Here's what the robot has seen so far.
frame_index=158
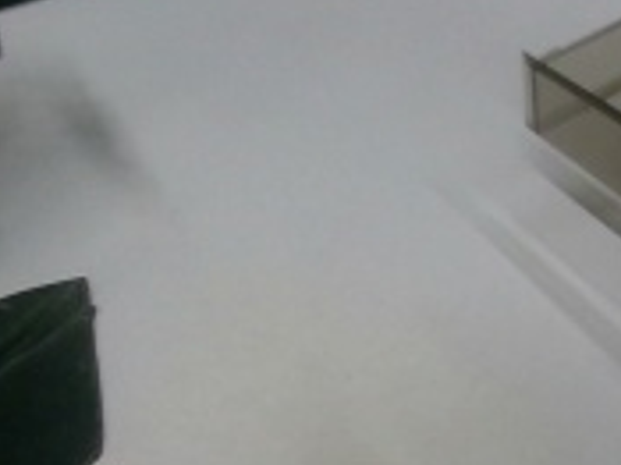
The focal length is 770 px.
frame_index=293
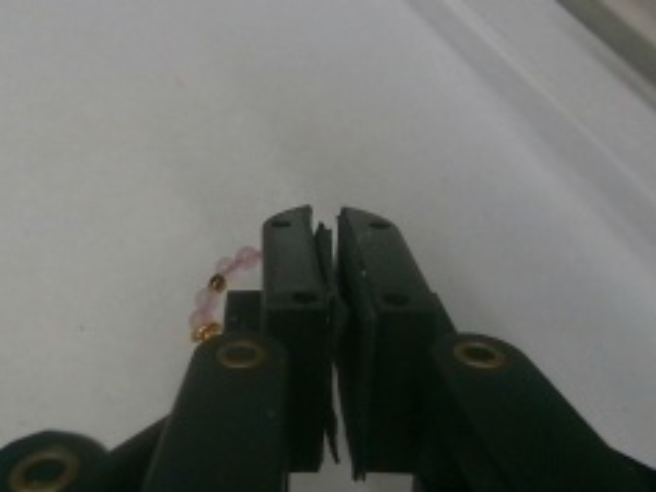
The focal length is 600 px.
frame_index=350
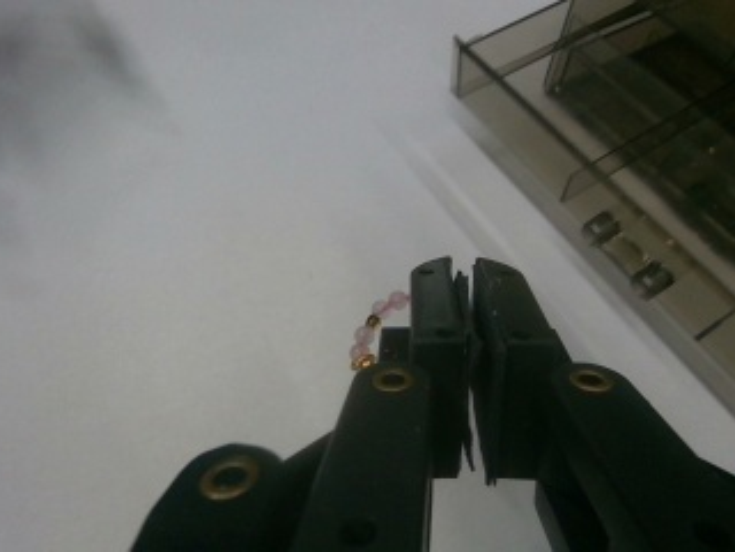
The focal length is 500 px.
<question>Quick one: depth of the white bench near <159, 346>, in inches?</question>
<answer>approx. 8.2 inches</answer>
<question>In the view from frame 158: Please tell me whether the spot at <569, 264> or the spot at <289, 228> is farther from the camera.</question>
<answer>the spot at <289, 228></answer>
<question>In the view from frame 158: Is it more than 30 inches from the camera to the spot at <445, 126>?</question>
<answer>no</answer>
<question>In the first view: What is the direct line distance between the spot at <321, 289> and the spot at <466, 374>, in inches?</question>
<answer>approx. 2.5 inches</answer>
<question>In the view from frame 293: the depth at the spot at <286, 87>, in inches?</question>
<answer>approx. 6.4 inches</answer>
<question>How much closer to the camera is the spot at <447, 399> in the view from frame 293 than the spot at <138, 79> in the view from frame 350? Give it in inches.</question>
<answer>8.9 inches</answer>
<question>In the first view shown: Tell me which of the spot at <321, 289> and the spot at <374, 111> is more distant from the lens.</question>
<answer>the spot at <374, 111></answer>
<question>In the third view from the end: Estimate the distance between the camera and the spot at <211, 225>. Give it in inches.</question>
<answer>approx. 12.2 inches</answer>
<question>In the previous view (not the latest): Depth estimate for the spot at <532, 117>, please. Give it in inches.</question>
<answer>approx. 6.5 inches</answer>
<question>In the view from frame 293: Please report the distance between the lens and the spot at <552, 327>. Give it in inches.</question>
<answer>approx. 5.5 inches</answer>
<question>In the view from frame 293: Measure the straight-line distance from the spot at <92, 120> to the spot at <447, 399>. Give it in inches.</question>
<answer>approx. 4.8 inches</answer>
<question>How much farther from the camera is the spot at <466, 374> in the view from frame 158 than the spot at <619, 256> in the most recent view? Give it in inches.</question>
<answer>2.5 inches</answer>
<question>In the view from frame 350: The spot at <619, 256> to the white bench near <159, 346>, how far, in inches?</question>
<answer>approx. 7.1 inches</answer>
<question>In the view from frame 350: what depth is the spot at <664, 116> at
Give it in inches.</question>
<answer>approx. 8.4 inches</answer>
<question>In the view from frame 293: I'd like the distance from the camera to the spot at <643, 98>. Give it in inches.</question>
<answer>approx. 6.7 inches</answer>
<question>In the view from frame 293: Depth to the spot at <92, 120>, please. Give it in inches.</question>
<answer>approx. 5.9 inches</answer>
